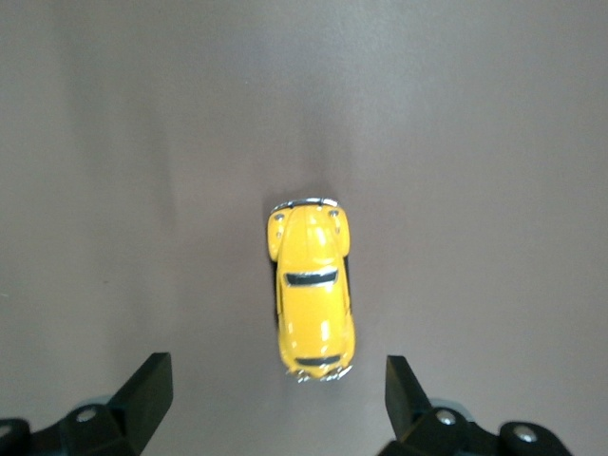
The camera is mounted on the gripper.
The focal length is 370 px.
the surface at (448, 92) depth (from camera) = 21 cm
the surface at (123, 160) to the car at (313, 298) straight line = 14 cm
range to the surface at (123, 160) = 22 cm
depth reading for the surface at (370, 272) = 23 cm
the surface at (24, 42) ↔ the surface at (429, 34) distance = 23 cm
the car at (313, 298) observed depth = 20 cm
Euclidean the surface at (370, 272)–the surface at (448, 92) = 12 cm
